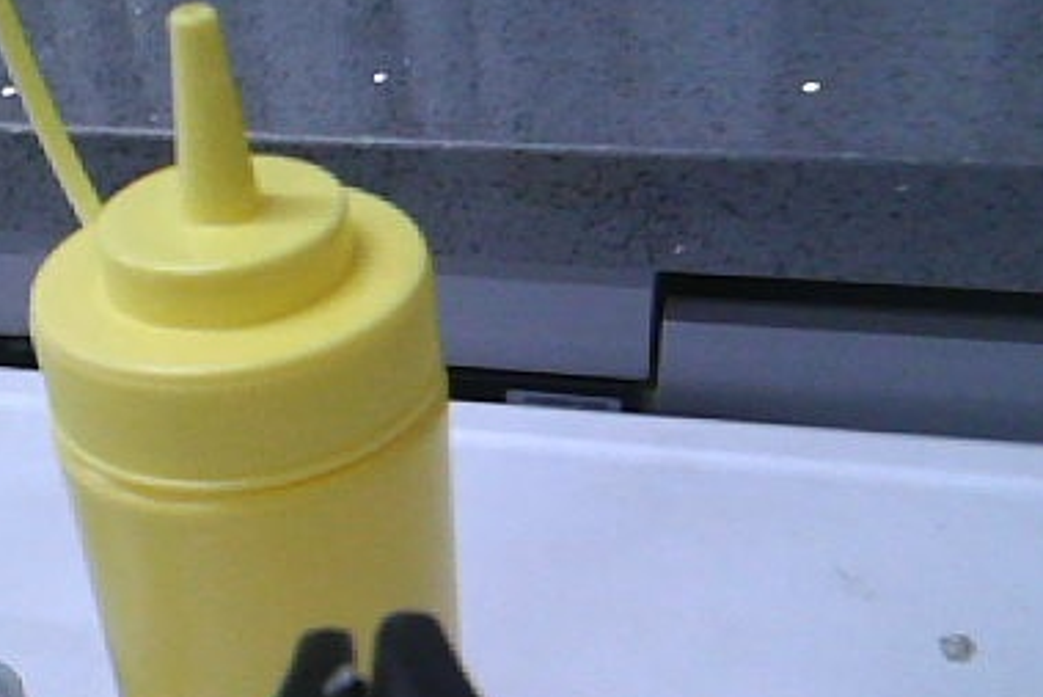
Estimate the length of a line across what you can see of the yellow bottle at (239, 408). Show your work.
Actual span ≈ 5.8 cm
Edge pixels: (60, 454), (442, 358)
Apparent span = √((442 − 60)² + (454 − 358)²) = 394 px
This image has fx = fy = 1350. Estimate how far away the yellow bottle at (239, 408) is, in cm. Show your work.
Distance = focal length × actual span ÷ apparent span = 1350 × 5.8 ÷ 394 = 19.9 cm
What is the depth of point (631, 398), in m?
0.46
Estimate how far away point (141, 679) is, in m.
0.22
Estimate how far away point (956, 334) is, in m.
0.42
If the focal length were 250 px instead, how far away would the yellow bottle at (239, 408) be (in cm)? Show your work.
Distance = focal length × actual span ÷ apparent span = 250 × 5.8 ÷ 394 = 3.7 cm
